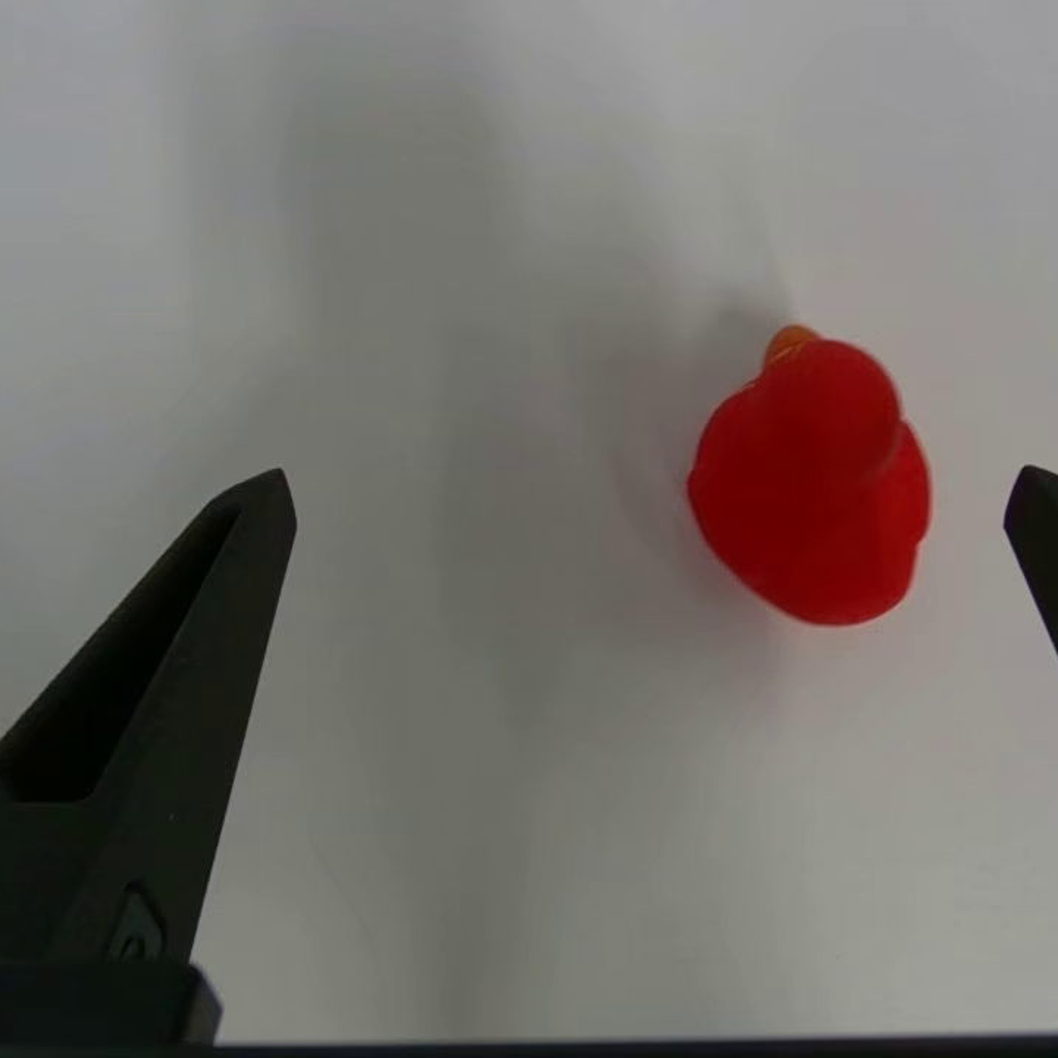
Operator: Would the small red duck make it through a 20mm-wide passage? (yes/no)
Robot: no
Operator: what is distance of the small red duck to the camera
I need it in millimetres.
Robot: 163mm
